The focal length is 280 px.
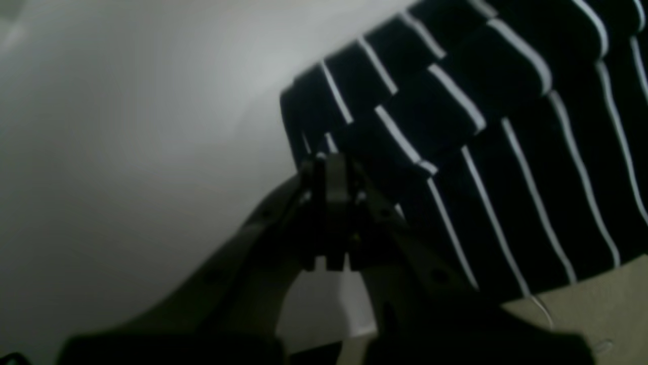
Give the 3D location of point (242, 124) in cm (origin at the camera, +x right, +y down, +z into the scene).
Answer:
(-6.4, -4.5, 20.1)

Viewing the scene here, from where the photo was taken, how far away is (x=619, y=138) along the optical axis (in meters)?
0.15

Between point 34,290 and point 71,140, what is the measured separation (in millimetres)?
200

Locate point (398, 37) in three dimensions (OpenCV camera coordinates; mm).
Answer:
(40, -86, 158)

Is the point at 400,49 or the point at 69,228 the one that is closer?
the point at 400,49

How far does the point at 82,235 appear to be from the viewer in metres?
0.27

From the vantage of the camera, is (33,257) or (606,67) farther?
(33,257)

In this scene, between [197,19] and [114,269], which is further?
[114,269]

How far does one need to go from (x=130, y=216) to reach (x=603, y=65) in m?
0.36

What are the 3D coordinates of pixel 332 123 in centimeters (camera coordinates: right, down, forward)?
(0.2, -3.7, 16.4)

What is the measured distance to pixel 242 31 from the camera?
18.7 cm

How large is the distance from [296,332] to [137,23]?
276mm

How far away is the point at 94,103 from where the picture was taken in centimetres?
23.5

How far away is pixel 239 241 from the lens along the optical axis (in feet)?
0.24

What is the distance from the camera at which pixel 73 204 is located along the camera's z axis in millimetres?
267

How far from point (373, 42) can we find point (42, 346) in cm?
50.3

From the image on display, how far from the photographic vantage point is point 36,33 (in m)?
0.24

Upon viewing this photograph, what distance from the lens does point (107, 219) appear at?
25.9cm

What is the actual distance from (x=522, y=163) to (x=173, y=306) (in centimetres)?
18.8

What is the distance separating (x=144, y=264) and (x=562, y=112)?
346 mm

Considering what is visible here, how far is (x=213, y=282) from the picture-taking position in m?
0.06
